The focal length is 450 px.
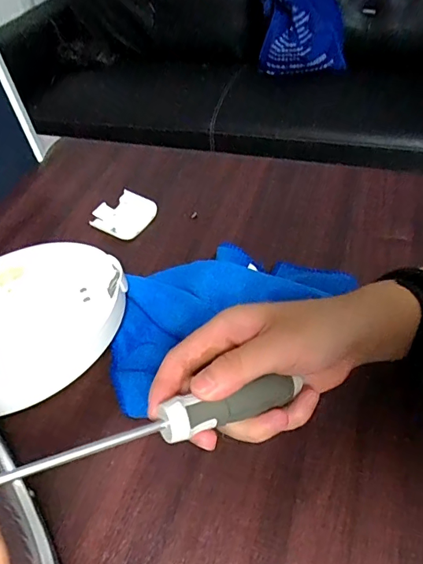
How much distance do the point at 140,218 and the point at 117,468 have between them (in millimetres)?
322

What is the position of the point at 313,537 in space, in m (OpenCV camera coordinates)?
(0.075, 0.187, 0.329)

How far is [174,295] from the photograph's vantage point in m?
0.457

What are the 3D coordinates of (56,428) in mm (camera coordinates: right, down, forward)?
(-138, 131, 409)

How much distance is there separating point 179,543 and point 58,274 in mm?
284

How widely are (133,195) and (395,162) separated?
3.542ft

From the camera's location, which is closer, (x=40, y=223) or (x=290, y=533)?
(x=290, y=533)

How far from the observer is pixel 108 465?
1.246 feet

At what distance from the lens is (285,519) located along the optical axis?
0.339m

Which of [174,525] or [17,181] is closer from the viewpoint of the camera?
[174,525]

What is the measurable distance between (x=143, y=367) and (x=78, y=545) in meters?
0.145

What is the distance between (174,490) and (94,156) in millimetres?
562

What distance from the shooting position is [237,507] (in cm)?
34.8

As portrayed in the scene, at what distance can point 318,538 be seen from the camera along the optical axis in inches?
12.91

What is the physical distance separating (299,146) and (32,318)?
4.182 feet

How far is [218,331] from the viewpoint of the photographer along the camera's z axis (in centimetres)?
26.4

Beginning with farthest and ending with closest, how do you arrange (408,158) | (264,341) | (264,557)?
1. (408,158)
2. (264,557)
3. (264,341)

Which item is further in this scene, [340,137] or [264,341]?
[340,137]

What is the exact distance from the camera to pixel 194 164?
735mm

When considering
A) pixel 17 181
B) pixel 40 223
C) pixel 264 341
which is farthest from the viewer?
pixel 17 181

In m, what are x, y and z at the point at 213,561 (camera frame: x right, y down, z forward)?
(0.002, 0.202, 0.327)

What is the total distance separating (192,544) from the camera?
0.336 m

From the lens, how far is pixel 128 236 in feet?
1.903
